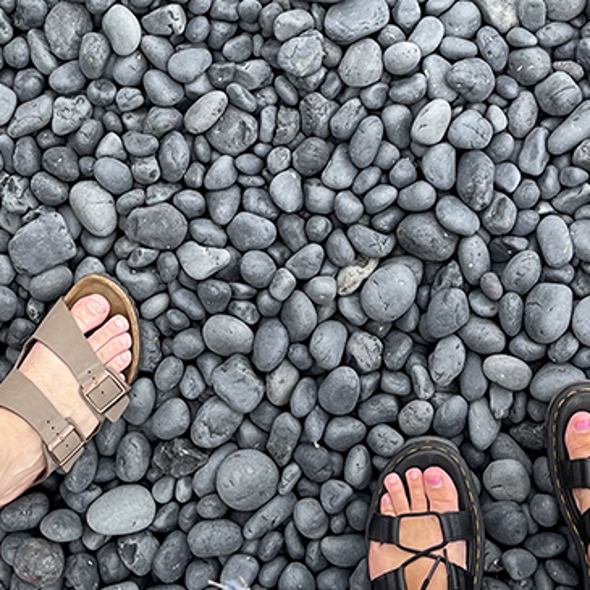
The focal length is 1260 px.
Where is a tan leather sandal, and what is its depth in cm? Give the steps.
Position in the image: (81, 366)
Opposite edges: (42, 477), (112, 280)
Span in the image = √((112 − 42)² + (477 − 280)²) = 209 px
True span ≈ 20.4 cm
Distance from the camera = focal length × true span / span in the image = 1260 × 20.4 / 209 = 123.0 cm
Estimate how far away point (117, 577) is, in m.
1.26
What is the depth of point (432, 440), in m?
1.24
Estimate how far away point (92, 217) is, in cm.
124.5
